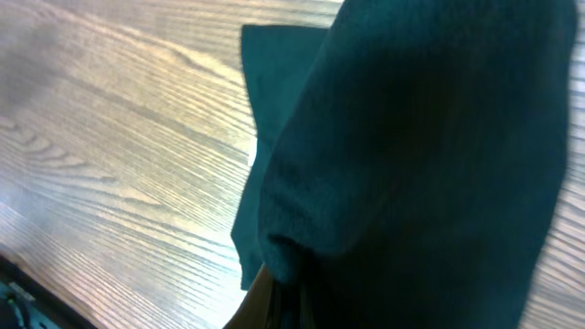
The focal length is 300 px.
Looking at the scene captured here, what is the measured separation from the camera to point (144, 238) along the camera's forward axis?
33.4 cm

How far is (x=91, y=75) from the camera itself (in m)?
0.333

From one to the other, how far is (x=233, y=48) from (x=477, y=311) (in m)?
0.286

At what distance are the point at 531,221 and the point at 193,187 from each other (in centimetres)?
28.2

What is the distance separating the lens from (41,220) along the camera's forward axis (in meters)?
0.396

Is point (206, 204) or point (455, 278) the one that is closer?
point (455, 278)

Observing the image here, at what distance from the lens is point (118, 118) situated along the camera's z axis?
327 millimetres

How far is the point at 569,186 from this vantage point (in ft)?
0.641

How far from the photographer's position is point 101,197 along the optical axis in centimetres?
35.0

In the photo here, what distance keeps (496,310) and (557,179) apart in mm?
100

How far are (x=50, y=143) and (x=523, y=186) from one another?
1.611 feet

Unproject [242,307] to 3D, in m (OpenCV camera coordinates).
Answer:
(-0.010, 0.030, 0.062)

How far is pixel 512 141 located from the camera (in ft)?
0.617

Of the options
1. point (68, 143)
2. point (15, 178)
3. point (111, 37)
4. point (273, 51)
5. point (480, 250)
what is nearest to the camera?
point (480, 250)

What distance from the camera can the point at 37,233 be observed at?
15.84 inches

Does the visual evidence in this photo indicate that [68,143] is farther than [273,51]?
Yes

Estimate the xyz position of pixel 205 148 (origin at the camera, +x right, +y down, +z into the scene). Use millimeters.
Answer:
(-83, -15, 292)

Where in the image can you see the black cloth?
(430, 145)
